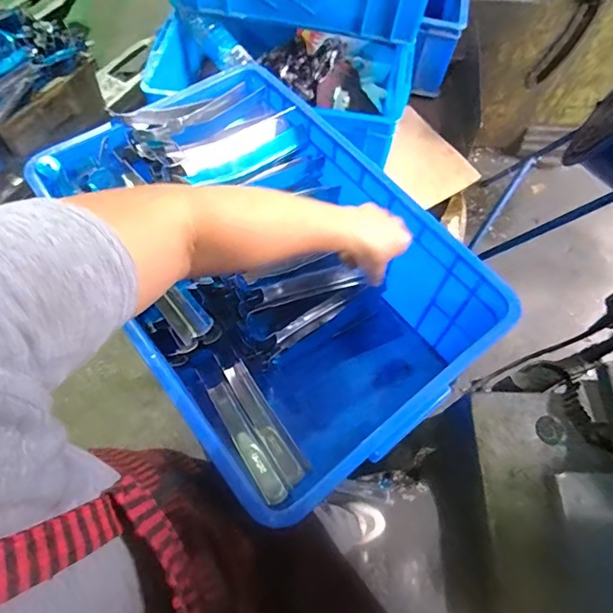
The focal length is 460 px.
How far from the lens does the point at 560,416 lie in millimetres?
489

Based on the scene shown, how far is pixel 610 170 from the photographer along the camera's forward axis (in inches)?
36.64

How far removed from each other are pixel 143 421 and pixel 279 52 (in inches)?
37.80

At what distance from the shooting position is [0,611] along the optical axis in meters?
0.159

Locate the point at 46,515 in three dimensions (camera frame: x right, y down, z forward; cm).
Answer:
(-10.8, 8.7, 19.0)

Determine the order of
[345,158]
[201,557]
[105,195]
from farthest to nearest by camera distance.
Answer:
[345,158] > [201,557] > [105,195]

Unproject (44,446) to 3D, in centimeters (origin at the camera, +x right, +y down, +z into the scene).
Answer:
(-10.7, 5.7, 18.7)

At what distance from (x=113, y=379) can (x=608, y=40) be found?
168.0 cm

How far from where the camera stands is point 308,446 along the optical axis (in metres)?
0.618

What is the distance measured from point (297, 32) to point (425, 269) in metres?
0.592

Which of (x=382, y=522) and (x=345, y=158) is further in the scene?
(x=382, y=522)

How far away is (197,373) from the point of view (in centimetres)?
62.9

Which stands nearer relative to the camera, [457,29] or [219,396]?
[219,396]

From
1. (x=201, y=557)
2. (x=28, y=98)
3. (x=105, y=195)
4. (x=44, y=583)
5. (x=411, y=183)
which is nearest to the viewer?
(x=44, y=583)

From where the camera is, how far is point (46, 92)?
136.5 centimetres

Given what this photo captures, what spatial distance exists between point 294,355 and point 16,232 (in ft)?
1.495

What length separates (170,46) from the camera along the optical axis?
879 millimetres

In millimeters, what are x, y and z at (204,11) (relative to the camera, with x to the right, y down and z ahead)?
(-187, -542, 844)

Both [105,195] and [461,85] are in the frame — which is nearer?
[105,195]

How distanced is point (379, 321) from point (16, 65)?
1.336 m

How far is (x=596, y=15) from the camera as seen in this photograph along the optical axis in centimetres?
123.4

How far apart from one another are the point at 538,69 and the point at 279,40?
2.977ft

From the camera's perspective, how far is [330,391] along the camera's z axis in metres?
0.648
